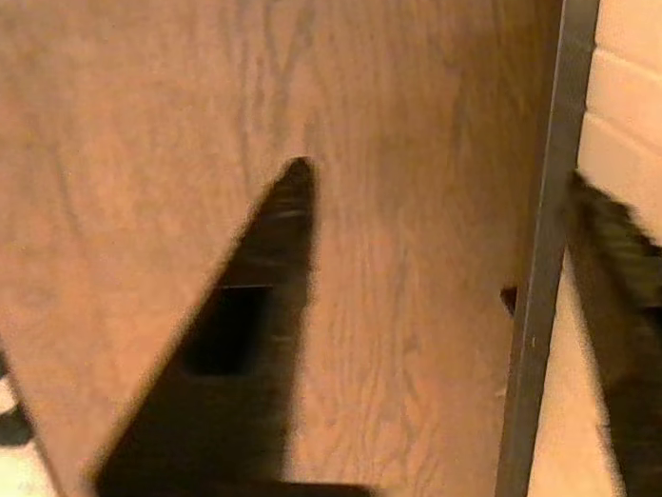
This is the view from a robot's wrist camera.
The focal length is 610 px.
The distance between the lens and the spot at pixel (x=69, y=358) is 532mm.
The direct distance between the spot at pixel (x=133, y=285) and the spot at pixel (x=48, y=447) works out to 185mm.
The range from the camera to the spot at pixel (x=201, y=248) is 502mm.
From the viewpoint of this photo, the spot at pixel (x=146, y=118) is 441mm away.
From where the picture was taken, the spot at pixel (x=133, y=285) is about 507mm away.
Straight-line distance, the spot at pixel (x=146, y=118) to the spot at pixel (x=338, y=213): 161mm.
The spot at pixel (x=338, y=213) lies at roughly 501mm from the camera.
